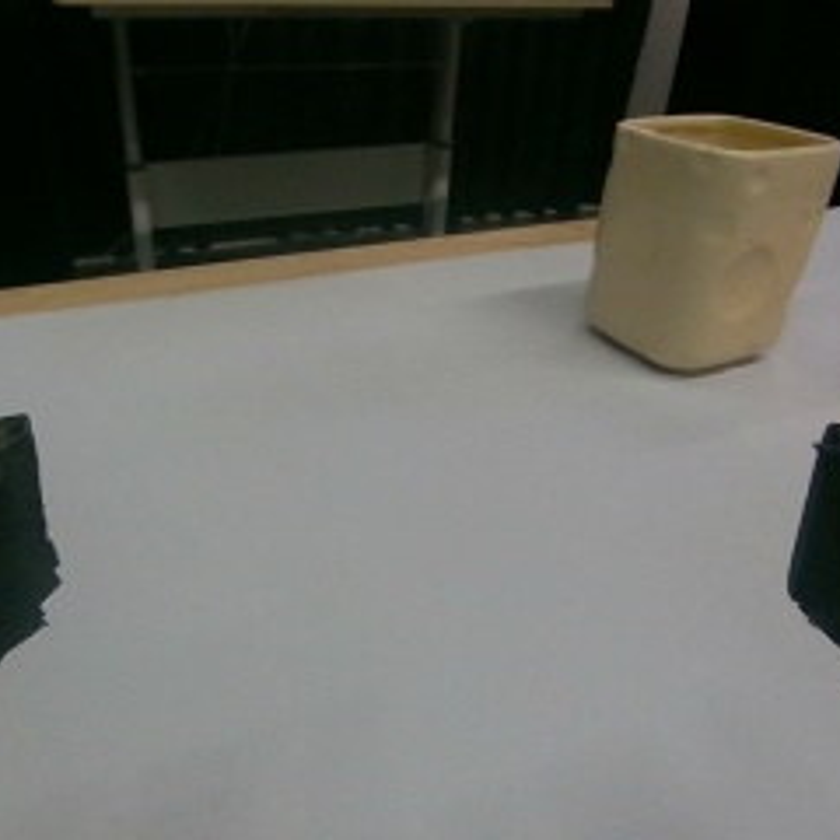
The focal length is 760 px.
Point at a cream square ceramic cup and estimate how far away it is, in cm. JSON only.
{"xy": [719, 183], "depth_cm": 33.2}
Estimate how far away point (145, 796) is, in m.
0.19
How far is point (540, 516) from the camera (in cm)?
28.8
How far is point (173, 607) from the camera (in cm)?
24.4
